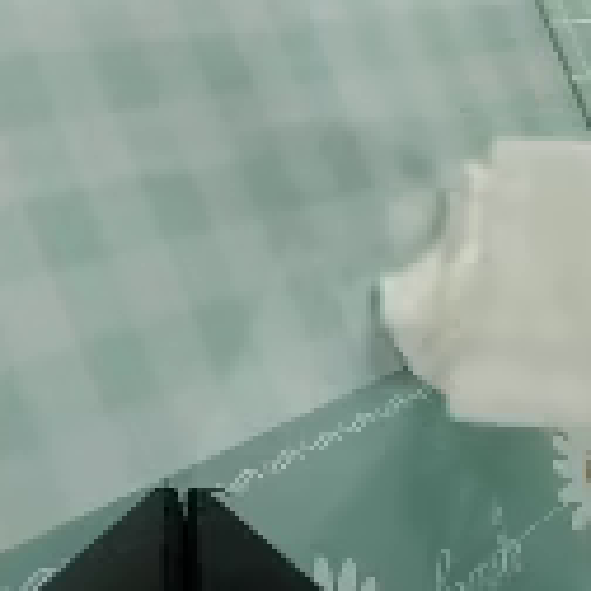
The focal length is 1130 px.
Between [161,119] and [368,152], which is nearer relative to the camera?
[161,119]

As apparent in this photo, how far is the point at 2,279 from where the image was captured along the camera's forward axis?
529 mm

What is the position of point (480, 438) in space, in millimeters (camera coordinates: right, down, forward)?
(119, 93, 736)

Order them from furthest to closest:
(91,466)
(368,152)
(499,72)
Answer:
(499,72) > (368,152) > (91,466)

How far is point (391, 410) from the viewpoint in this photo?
686 millimetres

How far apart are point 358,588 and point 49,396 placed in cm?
21.2

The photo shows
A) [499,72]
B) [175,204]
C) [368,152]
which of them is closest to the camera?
[175,204]

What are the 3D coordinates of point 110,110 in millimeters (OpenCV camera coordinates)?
(-100, -100, 609)

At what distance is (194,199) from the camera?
630 mm

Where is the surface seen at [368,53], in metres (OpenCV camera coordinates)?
(0.049, -0.164, 0.780)

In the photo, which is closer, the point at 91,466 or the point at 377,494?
the point at 91,466

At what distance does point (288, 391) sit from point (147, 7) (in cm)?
23.5

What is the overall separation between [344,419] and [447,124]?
265 millimetres

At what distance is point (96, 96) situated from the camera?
60.6 centimetres

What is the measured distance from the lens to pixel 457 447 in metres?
0.715

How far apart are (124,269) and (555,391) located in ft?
0.889

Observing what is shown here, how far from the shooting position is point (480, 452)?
730 mm

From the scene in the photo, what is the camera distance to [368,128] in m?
0.755

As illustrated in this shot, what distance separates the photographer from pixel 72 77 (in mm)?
598

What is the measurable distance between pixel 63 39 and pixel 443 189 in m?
0.300

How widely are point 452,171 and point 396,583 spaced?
0.997 ft

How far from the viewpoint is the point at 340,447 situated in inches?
25.43
